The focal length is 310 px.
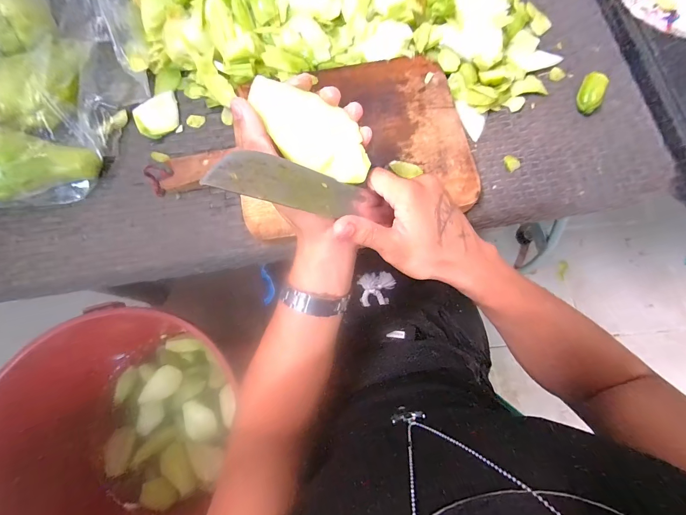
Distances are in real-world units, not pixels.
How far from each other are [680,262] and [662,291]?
114 mm

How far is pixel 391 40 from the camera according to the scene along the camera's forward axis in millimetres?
427

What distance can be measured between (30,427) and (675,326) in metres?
1.90

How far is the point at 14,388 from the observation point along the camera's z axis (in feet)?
1.83

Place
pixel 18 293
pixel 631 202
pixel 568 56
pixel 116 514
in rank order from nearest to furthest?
pixel 18 293 < pixel 631 202 < pixel 568 56 < pixel 116 514

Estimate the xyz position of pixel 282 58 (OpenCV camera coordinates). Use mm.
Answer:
(-81, -264, 409)

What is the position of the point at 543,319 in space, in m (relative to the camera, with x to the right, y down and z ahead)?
(0.187, 0.058, 0.287)

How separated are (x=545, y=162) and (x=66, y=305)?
80.17 inches

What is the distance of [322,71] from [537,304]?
39.9 centimetres

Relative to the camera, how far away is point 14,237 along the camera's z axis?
0.39 metres

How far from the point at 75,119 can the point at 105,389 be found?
2.008ft

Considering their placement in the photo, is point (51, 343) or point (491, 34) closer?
point (491, 34)

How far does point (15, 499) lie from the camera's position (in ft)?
1.81

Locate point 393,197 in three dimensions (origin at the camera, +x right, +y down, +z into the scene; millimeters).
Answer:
(45, -52, 270)

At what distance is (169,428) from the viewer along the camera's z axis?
74.8 centimetres

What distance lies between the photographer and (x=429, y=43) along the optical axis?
0.44m

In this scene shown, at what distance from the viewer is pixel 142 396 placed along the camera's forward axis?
74.8 cm

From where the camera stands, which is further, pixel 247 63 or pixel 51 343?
pixel 51 343

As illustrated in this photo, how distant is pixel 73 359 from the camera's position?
2.106 feet

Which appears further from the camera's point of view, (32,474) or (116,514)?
(116,514)

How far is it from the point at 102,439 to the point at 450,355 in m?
0.79

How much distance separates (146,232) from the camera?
396mm

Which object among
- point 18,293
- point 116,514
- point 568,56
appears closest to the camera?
point 18,293
